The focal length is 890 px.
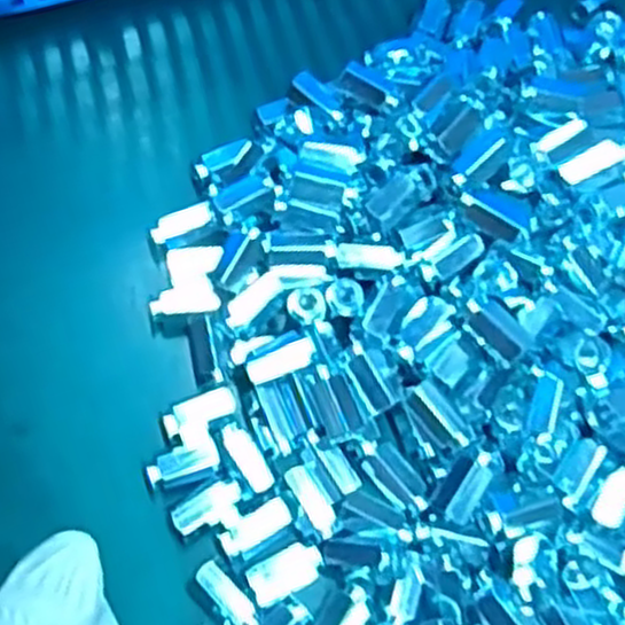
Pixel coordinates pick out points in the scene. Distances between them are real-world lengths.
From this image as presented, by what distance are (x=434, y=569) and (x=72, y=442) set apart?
11.1 cm

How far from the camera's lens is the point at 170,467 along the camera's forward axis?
259 millimetres

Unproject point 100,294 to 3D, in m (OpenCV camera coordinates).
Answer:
(-0.069, -0.006, 0.283)

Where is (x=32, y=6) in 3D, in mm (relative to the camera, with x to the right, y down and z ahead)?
(-100, -109, 306)

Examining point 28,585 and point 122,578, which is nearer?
point 28,585

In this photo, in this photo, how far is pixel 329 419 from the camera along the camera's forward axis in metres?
0.269

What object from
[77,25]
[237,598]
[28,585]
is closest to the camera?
[28,585]

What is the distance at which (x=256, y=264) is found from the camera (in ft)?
0.908

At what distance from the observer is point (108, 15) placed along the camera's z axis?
12.74 inches

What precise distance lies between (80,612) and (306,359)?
105 millimetres

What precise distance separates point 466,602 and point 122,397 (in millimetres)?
116

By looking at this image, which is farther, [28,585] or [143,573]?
[143,573]

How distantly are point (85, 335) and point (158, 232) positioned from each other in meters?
0.040

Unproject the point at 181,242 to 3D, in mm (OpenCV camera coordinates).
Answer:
(-43, -23, 287)

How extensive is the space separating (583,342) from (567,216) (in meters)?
0.040

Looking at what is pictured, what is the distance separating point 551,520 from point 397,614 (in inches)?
1.99

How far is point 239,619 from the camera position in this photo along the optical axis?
0.246 meters

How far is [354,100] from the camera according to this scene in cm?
29.4

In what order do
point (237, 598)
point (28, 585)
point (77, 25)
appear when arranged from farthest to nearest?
point (77, 25), point (237, 598), point (28, 585)

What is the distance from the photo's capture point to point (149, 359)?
27.9 centimetres

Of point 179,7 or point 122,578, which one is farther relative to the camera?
point 179,7

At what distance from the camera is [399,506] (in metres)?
0.264

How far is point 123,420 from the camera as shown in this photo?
0.885ft
